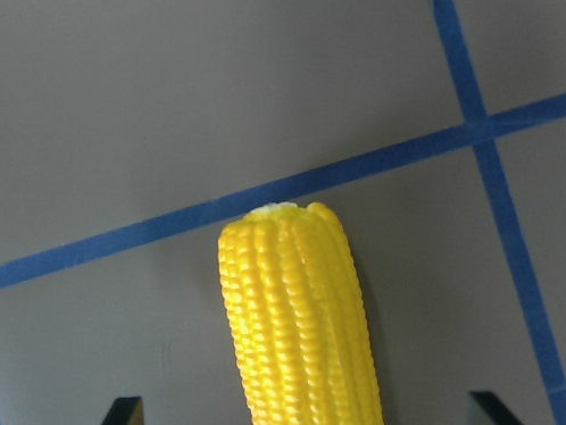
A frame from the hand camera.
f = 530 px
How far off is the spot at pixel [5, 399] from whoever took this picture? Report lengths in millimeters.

Around 221 millimeters.

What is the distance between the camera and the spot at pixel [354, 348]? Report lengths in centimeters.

Around 19.2 centimeters.

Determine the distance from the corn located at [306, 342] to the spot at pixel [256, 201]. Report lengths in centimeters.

Around 6.5 centimeters.

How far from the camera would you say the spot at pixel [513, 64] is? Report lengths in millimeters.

Around 224 millimeters.

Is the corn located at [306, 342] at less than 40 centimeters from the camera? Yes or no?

Yes.

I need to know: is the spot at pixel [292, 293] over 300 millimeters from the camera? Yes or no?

No.

